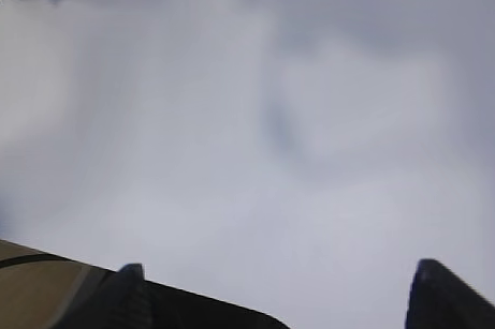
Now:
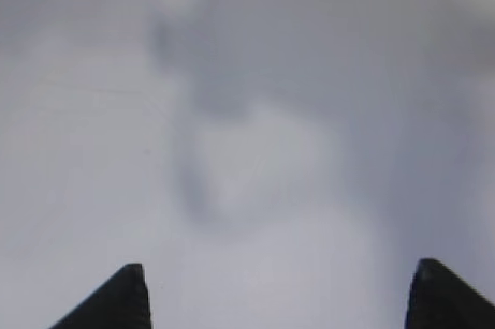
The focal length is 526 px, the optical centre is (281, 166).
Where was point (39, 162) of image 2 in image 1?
[164, 19]
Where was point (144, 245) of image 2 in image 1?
[251, 89]
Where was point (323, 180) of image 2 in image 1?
[409, 22]
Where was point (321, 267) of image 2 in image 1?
[406, 103]
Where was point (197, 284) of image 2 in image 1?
[296, 122]
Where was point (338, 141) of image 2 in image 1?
out of view
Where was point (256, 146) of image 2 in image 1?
out of view
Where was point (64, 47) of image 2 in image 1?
out of view
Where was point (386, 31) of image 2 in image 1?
out of view
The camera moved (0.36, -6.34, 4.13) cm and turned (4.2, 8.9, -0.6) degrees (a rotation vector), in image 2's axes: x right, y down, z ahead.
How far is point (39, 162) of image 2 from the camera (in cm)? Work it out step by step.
In image 1: (164, 19)
Lens distortion: small
Without the rotation = (164, 19) rotated by (-4.2, -8.9, 0.6) degrees = (79, 52)
Parallax in y = 52 − 162 = -110 px
Pixels from centre = 52 − 166 = -114 px
Depth = (focal length × move down − pixels from centre × move ahead) / parallax = (526 × (-6.34) − (-114) × 4.13) / (-110) = (-3334.84 − (-470.82)) / (-110) = -2864.02 / (-110) = 26.0 cm
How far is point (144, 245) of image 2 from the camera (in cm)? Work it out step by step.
In image 1: (251, 89)
Lens distortion: small
Without the rotation = (251, 89) rotated by (-4.2, -8.9, 0.6) degrees = (169, 126)
Parallax in y = 126 − 245 = -119 px
Pixels from centre = 126 − 166 = -40 px
Depth = (focal length × move down − pixels from centre × move ahead) / parallax = (526 × (-6.34) − (-40) × 4.13) / (-119) = (-3334.84 − (-165.2)) / (-119) = -3169.64 / (-119) = 26.6 cm
